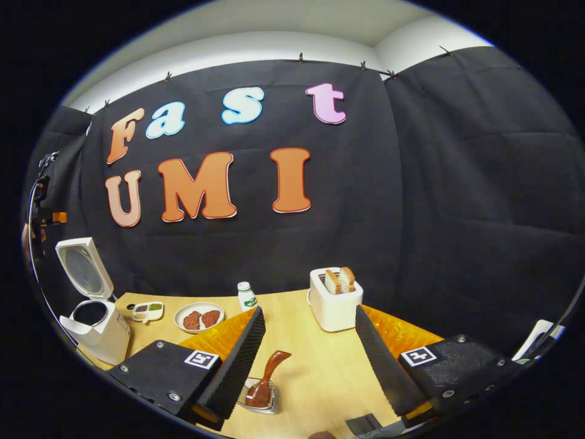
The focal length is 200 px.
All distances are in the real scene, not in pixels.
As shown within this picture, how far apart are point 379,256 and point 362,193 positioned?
1.287ft

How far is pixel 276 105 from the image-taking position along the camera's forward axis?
0.76 meters

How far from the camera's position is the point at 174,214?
75.7 cm

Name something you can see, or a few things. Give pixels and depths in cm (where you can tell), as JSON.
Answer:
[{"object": "bottle", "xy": [245, 295], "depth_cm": 53.1}, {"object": "toaster", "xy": [335, 300], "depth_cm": 46.0}, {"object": "small condiment dish", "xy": [147, 312]}, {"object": "bench", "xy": [335, 365], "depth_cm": 35.4}, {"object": "chopstick holder", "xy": [259, 402]}, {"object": "rice cooker", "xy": [97, 333]}]

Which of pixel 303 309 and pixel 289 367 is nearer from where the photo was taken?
pixel 289 367

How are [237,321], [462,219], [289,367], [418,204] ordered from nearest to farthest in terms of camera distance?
[237,321]
[289,367]
[462,219]
[418,204]

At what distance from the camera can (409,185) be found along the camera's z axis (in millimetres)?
887

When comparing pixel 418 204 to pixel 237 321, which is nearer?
pixel 237 321

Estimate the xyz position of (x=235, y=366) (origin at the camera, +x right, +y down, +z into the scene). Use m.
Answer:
(-0.030, 0.081, 0.068)

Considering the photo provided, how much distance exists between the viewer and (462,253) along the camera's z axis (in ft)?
1.93

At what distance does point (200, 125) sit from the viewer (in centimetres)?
69.7

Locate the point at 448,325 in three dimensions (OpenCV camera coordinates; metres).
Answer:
(0.725, 0.570, 0.573)

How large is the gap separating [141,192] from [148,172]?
113 mm

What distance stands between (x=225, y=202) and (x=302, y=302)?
1.799 feet

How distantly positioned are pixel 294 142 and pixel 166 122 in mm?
618

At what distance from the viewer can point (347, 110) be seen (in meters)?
0.83

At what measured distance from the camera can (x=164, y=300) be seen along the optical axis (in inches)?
30.00

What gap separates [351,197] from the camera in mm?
896
